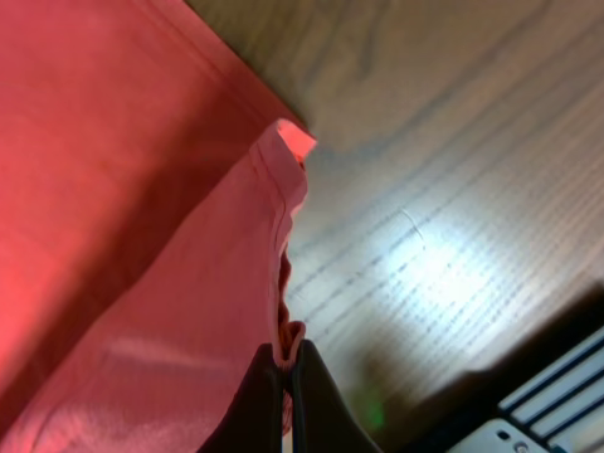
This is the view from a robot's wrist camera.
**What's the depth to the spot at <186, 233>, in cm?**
about 24.9cm

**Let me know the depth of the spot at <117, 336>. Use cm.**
about 27.9cm

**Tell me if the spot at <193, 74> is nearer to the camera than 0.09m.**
no

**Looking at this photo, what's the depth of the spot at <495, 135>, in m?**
about 0.229m

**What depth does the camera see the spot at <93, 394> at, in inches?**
about 11.7in

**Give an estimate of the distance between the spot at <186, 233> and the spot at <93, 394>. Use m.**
about 0.155m

